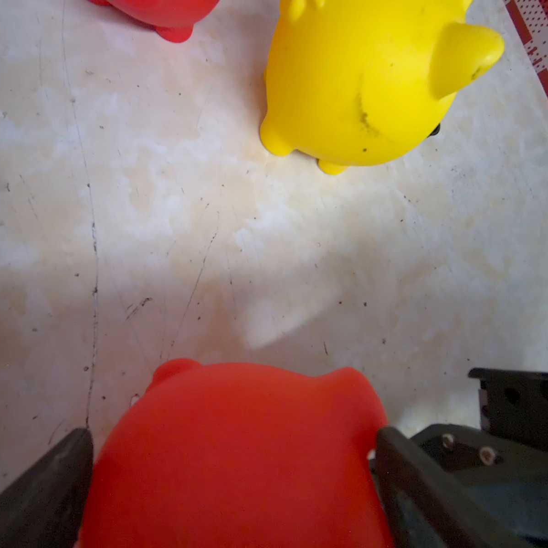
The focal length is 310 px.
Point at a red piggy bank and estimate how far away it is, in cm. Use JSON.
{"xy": [249, 436], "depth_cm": 8.5}
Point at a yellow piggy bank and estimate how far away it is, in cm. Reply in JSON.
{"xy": [371, 65], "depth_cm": 15.1}
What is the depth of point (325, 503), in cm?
7.8
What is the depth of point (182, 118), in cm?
19.7
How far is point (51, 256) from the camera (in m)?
0.154
